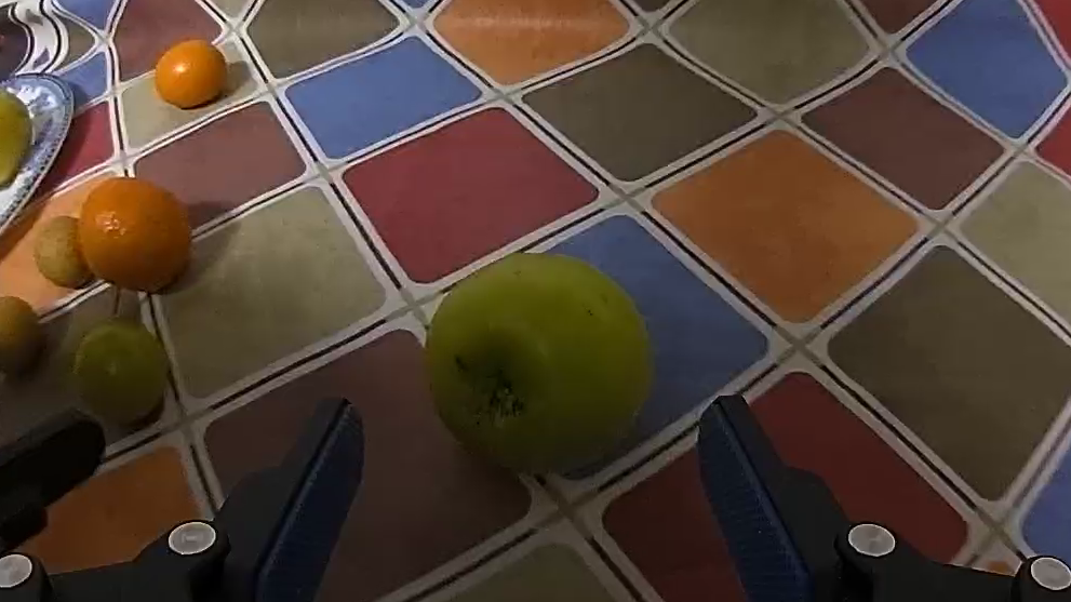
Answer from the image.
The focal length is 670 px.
Would pushing the small orange at pixel column 133, row 227 toward the small green fruit at pixel column 535, row 349 send it rightward in this image?
yes
If the arm on the image's right takes whichever of the two is further right, which does it take, the small orange at pixel column 133, row 227 or the small green fruit at pixel column 535, row 349?
the small green fruit
